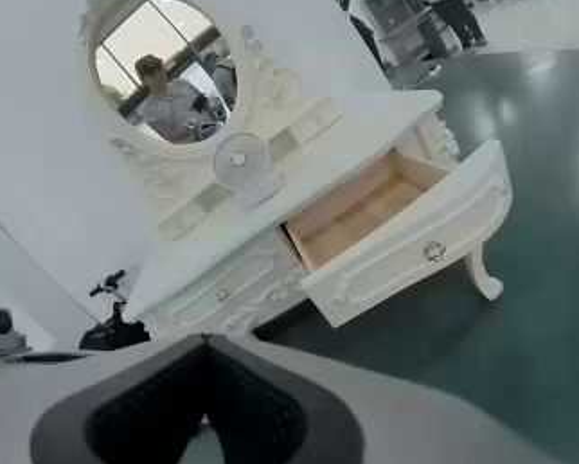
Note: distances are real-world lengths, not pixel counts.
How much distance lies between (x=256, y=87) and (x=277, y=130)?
0.17 metres

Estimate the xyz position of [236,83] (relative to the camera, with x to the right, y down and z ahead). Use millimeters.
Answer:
(-147, -461, 760)

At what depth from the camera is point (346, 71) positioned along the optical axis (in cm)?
83.3

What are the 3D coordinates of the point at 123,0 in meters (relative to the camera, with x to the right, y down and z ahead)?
(-0.450, -0.692, 0.534)

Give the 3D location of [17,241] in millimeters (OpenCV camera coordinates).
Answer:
(-1088, 68, 752)

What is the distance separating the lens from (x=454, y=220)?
1.189 ft

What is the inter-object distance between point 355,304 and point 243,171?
346 mm

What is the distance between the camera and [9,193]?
67.3cm

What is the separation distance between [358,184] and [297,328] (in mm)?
810

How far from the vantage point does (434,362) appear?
2.704 feet

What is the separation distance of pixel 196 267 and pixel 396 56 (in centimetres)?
370.5

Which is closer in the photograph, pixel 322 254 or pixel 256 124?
pixel 322 254

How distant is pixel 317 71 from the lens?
80.7cm

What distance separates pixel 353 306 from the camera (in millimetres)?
424

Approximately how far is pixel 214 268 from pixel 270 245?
0.13m

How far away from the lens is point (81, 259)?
860 millimetres

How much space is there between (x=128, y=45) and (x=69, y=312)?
1064mm

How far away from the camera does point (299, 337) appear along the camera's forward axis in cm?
118.8

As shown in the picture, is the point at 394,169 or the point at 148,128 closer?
the point at 394,169

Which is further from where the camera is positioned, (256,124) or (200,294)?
(256,124)

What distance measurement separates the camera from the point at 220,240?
0.61 metres
